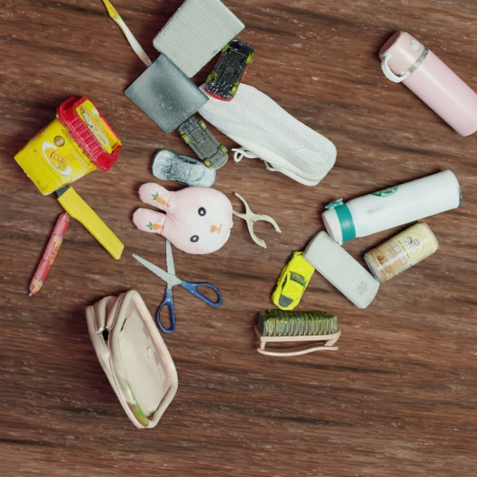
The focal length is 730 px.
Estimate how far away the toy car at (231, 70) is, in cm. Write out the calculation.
Opposite edges: (243, 41), (215, 98)
True size ≈ 9.8 cm
Size in the image = sqrt((243 - 215)^2 + (98 - 41)^2) = 64 px
Depth = focal length * true size / size in the image = 730 * 9.8 / 64 = 111.8 cm
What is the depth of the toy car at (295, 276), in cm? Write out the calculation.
Opposite edges: (303, 252), (276, 306)
True size ≈ 10.2 cm
Size in the image = sqrt((303 - 276)^2 + (306 - 252)^2) = 60 px
Depth = focal length * true size / size in the image = 730 * 10.2 / 60 = 124.1 cm
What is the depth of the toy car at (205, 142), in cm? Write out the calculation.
Opposite edges: (185, 120), (222, 165)
True size ≈ 9.3 cm
Size in the image = sqrt((222 - 185)^2 + (165 - 120)^2) = 58 px
Depth = focal length * true size / size in the image = 730 * 9.3 / 58 = 117.1 cm
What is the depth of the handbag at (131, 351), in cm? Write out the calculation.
Opposite edges: (97, 300), (156, 425)
True size ≈ 21.2 cm
Size in the image = sqrt((156 - 97)^2 + (425 - 300)^2) = 138 px
Depth = focal length * true size / size in the image = 730 * 21.2 / 138 = 112.1 cm
